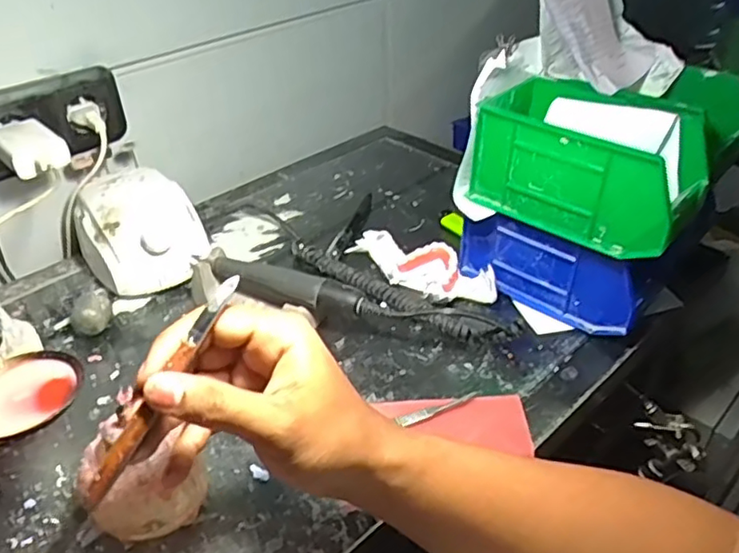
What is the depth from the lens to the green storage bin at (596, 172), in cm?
51.1
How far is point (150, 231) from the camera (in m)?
0.591
